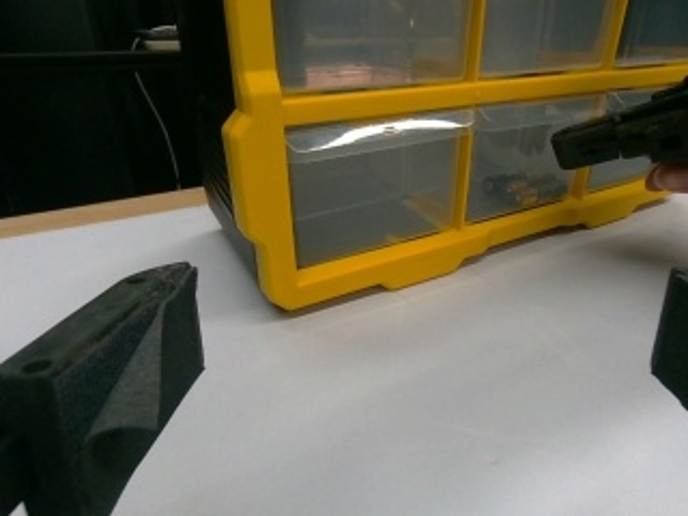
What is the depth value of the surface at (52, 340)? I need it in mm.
65
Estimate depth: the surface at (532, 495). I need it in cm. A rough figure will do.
17
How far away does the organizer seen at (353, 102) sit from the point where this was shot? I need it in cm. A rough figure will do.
23
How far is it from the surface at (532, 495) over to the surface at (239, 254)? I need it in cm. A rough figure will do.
23
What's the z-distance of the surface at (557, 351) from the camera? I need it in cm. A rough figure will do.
24
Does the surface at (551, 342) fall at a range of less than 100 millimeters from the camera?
no
